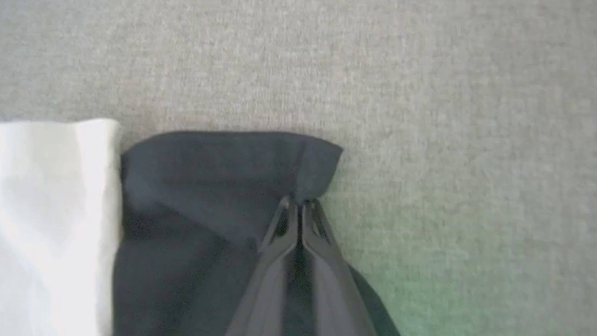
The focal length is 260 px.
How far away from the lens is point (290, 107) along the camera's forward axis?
119 millimetres

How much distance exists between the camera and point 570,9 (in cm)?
11.0

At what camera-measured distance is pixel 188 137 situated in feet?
0.369

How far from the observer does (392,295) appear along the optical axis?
0.104 m

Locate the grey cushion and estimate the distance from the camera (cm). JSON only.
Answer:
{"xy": [439, 138], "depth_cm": 10.9}

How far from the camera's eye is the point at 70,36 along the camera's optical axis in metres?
0.144

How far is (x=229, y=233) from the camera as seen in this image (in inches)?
4.05

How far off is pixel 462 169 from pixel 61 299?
0.170 metres

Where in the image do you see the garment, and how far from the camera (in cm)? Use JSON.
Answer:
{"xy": [199, 202], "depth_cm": 10.5}

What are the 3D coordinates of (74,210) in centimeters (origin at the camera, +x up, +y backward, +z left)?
(-1.8, -10.7, 9.3)

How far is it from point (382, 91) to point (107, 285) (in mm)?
138

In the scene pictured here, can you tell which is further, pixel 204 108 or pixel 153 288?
pixel 204 108

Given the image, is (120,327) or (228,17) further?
(228,17)

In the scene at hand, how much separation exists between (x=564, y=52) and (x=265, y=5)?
137mm

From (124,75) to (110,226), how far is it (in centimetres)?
7.8

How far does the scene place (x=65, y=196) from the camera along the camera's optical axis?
10.8 centimetres

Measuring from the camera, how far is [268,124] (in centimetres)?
11.9

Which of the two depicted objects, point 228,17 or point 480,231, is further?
point 228,17

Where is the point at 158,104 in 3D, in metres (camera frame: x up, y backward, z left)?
(0.031, -0.129, 0.069)
